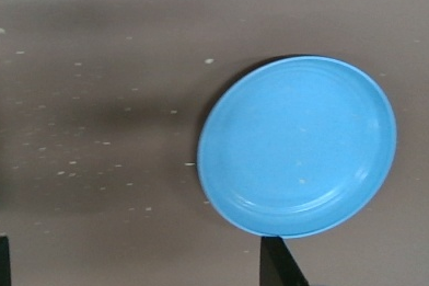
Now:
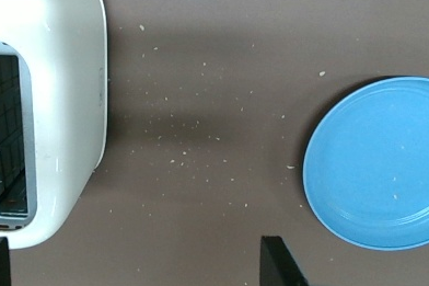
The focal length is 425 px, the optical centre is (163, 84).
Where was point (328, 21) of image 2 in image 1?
[208, 3]
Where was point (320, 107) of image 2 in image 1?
[212, 98]
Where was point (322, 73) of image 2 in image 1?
[209, 61]
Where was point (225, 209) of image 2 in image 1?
[127, 216]
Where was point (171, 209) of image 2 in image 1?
[68, 223]
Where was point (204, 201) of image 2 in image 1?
[102, 210]
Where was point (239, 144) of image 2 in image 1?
[130, 146]
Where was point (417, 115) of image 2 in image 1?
[313, 95]
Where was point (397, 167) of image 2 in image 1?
[300, 150]
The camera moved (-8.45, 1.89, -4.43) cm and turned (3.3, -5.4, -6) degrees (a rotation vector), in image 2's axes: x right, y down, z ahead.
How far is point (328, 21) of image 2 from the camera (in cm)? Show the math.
In image 1: (208, 3)
Lens distortion: small
Corrected for the turn = (208, 3) rotated by (-3.3, 5.4, 6) degrees = (255, 34)
Disparity in x = 255 - 328 = -73 px
Pixels from centre = 255 - 163 = 92 px
Depth = (focal length * move right - pixels from centre * move ahead) / disparity = (425 * (-8.45) - 92 * (-4.43)) / (-73) = (-3591.25 - (-407.56)) / (-73) = -3183.69 / (-73) = 43.6 cm
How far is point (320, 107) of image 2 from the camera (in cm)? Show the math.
In image 1: (212, 98)
Lens distortion: small
Corrected for the turn = (212, 98) rotated by (-3.3, 5.4, 6) degrees = (250, 130)
Disparity in x = 250 - 320 = -70 px
Pixels from centre = 250 - 163 = 87 px
Depth = (focal length * move right - pixels from centre * move ahead) / disparity = (425 * (-8.45) - 87 * (-4.43)) / (-70) = (-3591.25 - (-385.41)) / (-70) = -3205.84 / (-70) = 45.8 cm
